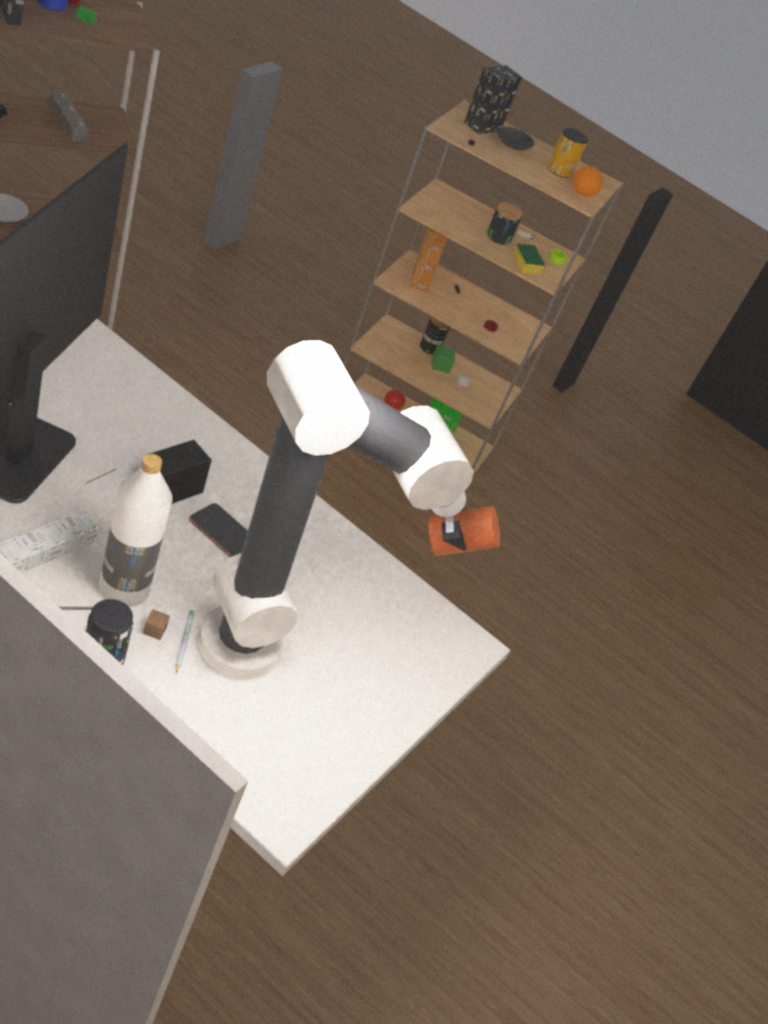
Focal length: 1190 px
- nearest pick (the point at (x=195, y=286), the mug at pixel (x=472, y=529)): The mug at pixel (x=472, y=529)
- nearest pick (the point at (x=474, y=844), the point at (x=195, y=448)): The point at (x=195, y=448)
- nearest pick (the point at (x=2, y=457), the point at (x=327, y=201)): The point at (x=2, y=457)
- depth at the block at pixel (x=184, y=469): 219 centimeters
